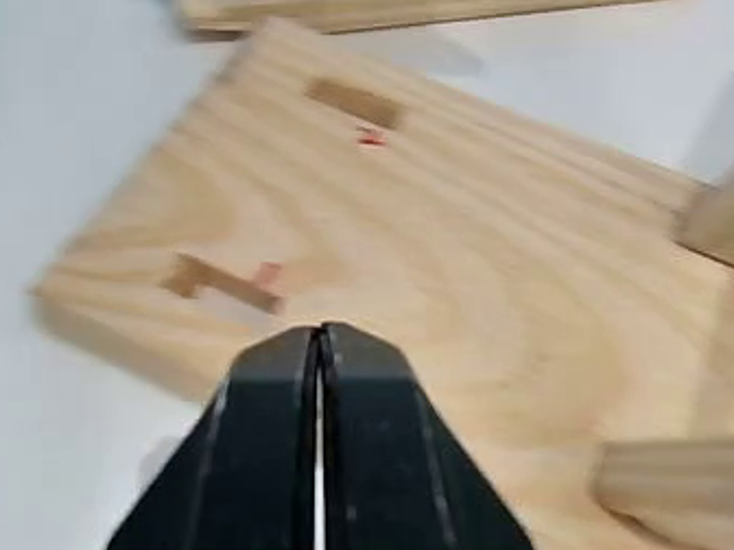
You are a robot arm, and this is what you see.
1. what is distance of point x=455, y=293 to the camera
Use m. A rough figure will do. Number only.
0.20
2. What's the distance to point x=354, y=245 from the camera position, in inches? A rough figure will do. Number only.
8
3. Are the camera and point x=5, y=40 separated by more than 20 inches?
no
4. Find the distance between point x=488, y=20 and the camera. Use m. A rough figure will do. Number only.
0.30
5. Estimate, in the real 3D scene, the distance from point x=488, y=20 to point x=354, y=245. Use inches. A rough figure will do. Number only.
6
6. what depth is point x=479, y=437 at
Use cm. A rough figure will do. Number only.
18
